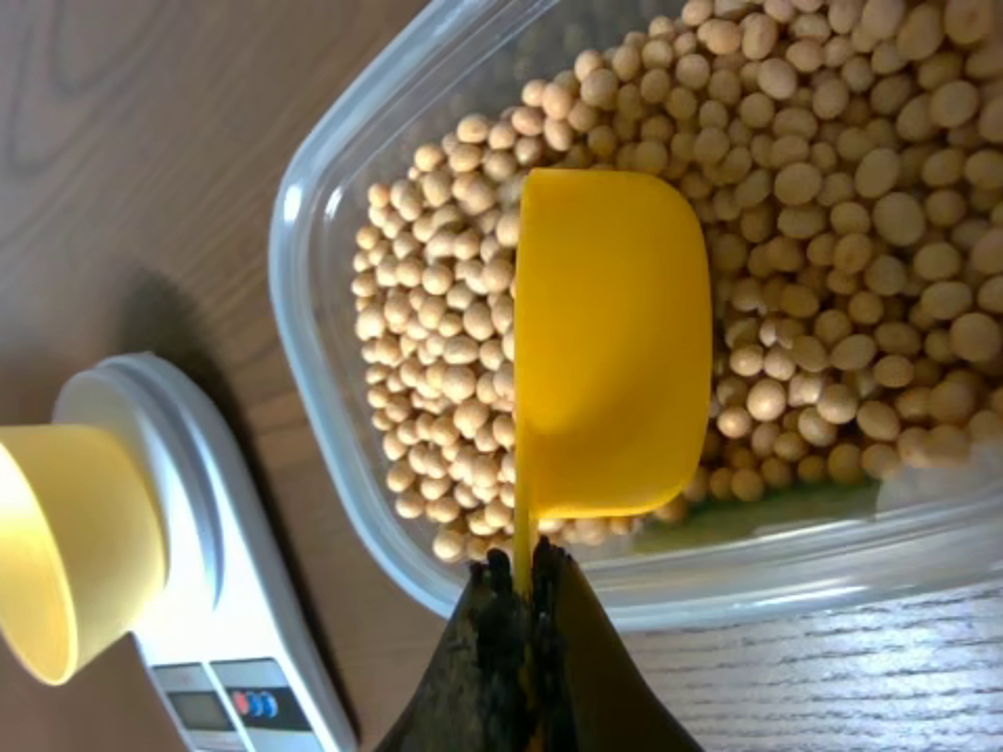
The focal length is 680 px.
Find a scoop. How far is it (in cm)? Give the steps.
Location: (611, 257)
Opposite edges: (613, 172), (613, 514)
Size in the image = 514 - 172 = 342 px
True size ≈ 5.8 cm
Depth = focal length × true size / size in the image = 680 × 5.8 / 342 = 11.5 cm
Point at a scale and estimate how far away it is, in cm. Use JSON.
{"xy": [241, 679], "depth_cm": 32.7}
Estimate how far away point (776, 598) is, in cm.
10.7
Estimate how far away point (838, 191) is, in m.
0.113
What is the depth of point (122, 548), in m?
0.283
